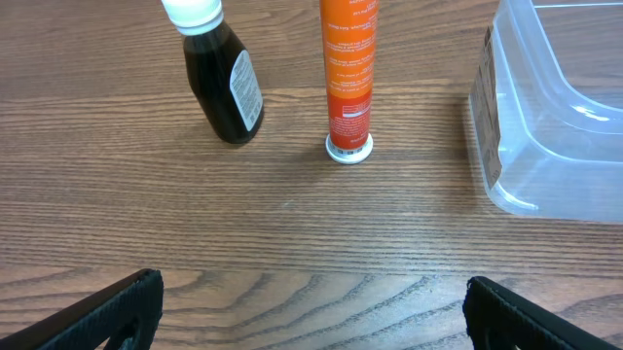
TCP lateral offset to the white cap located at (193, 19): Left by 6 centimetres.
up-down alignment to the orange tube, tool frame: Up by 7 centimetres.
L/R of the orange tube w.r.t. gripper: Right.
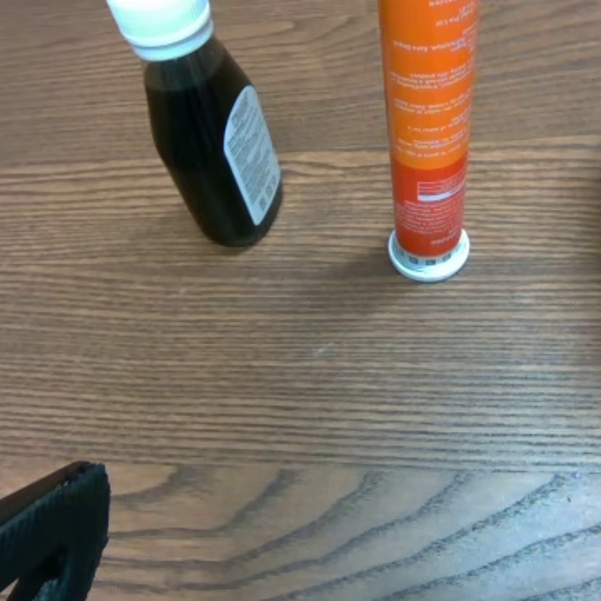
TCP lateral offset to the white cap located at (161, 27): Left by 6 centimetres.
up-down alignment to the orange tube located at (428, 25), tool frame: Up by 7 centimetres.
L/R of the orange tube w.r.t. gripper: Right.
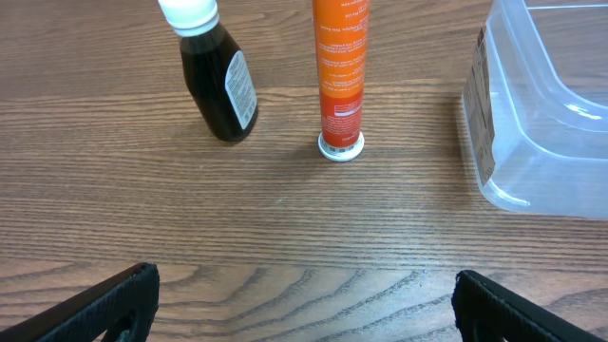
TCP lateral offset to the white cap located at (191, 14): Left by 6 centimetres.
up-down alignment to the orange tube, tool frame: Up by 7 centimetres.
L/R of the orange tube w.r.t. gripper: Right.
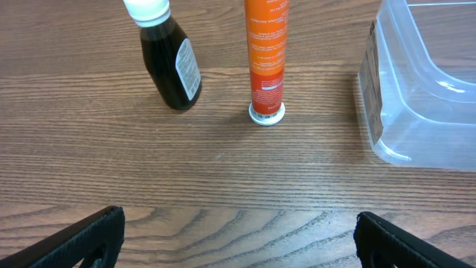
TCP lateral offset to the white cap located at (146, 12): Left by 6 centimetres.
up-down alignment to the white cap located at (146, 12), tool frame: Up by 8 centimetres.
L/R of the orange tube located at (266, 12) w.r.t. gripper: Right.
